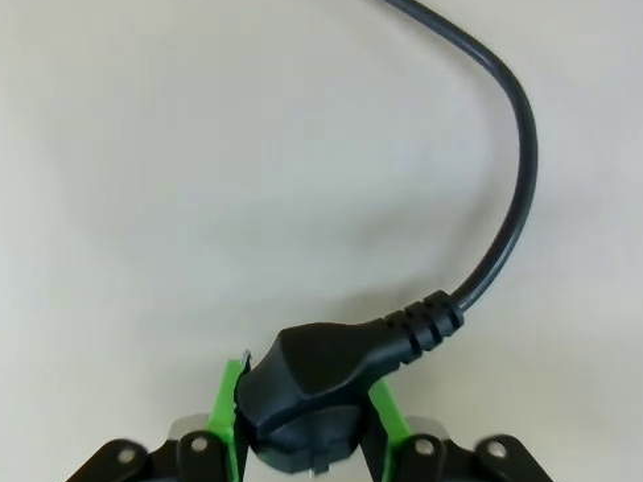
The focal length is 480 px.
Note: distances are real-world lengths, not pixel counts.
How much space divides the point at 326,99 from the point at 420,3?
5.5cm

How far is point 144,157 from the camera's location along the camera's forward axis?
0.203 m

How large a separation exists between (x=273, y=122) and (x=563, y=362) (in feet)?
0.504

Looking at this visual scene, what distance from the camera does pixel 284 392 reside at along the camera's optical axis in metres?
0.110

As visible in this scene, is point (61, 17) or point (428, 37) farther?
point (61, 17)

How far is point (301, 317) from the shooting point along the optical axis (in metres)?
0.194

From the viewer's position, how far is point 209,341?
20.3 centimetres

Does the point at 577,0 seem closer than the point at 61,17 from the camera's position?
Yes

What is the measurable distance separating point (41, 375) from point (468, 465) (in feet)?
0.757

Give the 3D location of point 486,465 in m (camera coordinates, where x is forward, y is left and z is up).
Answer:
(0.092, -0.037, -0.048)

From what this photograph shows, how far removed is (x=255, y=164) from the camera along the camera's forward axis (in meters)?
0.193

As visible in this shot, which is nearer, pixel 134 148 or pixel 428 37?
pixel 428 37

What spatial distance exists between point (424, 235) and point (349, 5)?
9.8 centimetres

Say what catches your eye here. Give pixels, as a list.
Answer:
- cable (528, 153)

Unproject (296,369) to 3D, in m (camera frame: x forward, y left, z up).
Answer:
(0.112, 0.006, -0.031)

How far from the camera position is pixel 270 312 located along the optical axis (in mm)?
197

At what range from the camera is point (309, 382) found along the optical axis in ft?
0.362

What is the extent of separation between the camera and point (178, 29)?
195 millimetres
